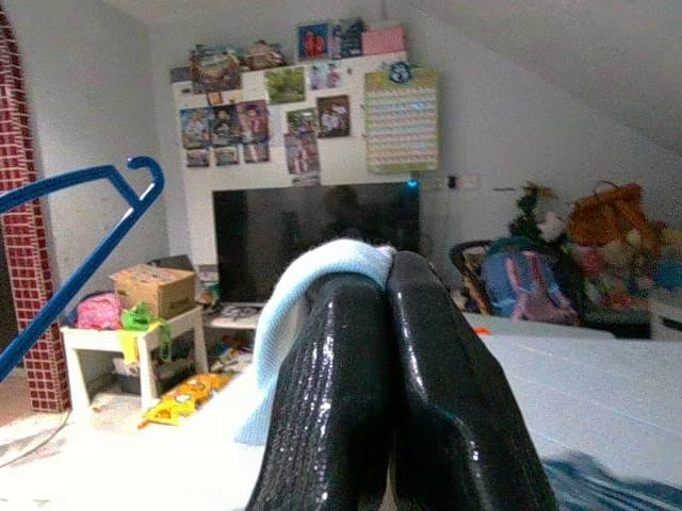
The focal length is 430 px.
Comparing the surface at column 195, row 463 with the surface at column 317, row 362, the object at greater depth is the surface at column 195, row 463.
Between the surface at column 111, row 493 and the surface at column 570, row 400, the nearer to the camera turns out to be the surface at column 111, row 493.
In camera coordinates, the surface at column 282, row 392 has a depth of 6.4 centimeters.
